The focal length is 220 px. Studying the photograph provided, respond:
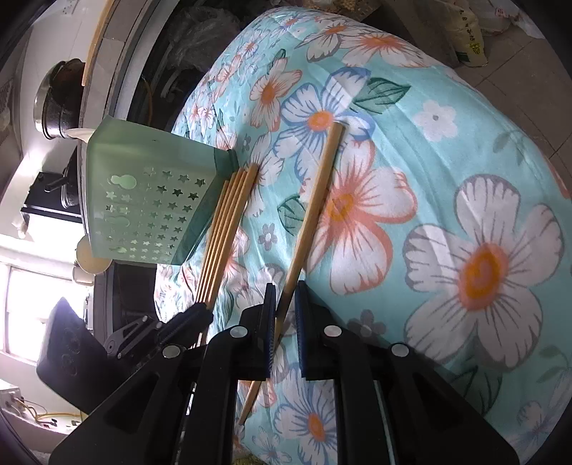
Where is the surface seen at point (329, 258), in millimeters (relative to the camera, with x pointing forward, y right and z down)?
(103, 22, 10)

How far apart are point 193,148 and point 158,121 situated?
34.88 inches

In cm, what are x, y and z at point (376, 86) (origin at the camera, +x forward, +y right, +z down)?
(8.1, 4.5, -7.3)

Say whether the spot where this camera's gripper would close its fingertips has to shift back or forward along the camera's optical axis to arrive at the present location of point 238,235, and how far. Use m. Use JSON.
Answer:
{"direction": "forward", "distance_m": 0.047}

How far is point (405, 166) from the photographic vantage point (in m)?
0.076

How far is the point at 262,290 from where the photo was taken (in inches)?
5.65

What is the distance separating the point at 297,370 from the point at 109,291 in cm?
131.9

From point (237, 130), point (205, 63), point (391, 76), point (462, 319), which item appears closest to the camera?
point (462, 319)

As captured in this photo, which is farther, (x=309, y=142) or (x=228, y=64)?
(x=228, y=64)

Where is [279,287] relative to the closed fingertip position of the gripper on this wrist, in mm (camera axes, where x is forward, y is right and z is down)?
(1, -4, -6)

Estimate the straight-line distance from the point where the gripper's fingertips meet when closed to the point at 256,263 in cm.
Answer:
3.5

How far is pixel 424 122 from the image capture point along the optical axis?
67 millimetres

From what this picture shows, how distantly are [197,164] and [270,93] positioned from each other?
0.289 feet

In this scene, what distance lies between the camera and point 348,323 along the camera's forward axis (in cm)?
9.0

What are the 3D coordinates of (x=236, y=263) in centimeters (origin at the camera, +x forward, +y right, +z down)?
(17.4, -3.8, 2.2)

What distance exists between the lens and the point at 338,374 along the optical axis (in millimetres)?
63

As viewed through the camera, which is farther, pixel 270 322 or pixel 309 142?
pixel 309 142

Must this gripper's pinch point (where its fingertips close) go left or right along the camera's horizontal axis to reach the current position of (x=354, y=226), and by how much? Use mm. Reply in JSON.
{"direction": "right", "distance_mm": 30}

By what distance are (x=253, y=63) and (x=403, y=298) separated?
25.3 cm

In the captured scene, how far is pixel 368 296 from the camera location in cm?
8.5

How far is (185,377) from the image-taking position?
0.063 m

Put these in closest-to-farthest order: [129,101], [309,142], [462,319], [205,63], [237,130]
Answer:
[462,319] → [309,142] → [237,130] → [129,101] → [205,63]

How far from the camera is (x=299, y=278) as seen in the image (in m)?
0.117

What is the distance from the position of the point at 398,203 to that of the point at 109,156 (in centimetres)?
19.9

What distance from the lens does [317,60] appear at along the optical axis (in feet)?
0.383

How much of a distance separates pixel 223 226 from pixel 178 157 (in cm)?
7.5
